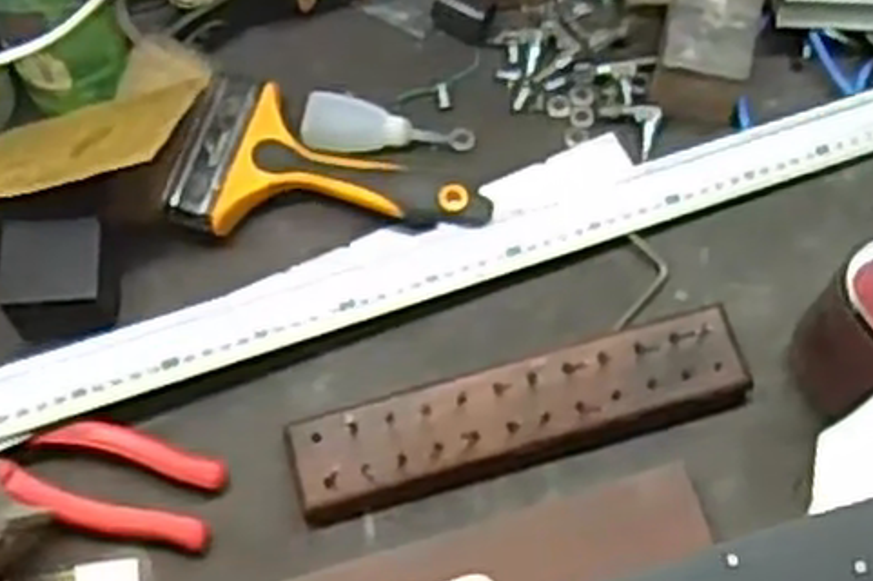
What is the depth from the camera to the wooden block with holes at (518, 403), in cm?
71.2
